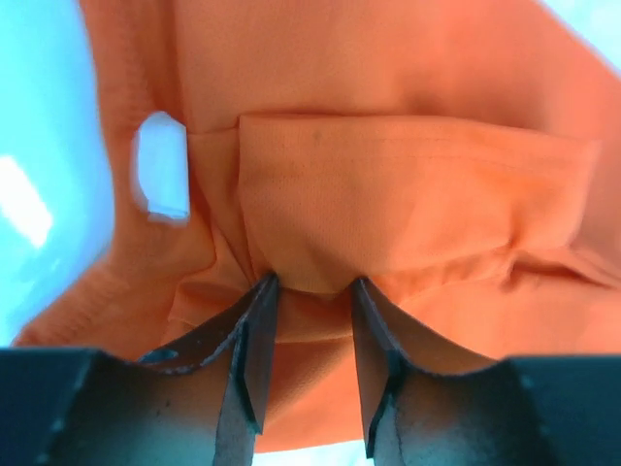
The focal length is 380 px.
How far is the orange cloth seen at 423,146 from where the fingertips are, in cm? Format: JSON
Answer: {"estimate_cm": 6.6}
